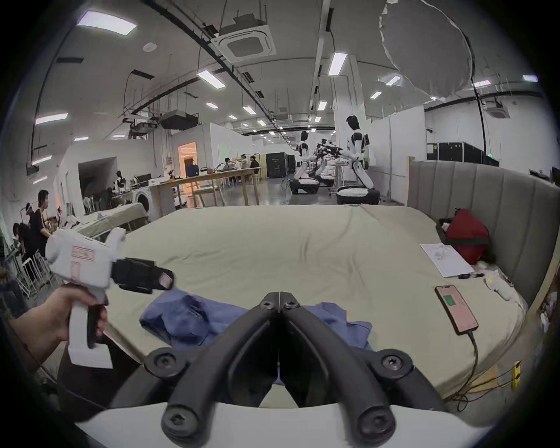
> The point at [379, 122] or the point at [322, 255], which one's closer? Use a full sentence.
Of the point at [322, 255] and the point at [379, 122], the one in front from the camera's view is the point at [322, 255].
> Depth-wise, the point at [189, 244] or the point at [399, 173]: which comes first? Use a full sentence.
Between the point at [189, 244] and the point at [399, 173], the one that comes first in depth is the point at [189, 244].
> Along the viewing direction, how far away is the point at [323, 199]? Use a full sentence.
From where the picture was taken, the point at [323, 199] is about 341 centimetres away.
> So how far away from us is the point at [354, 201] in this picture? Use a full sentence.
From the lens, the point at [354, 201] is about 233 centimetres away.
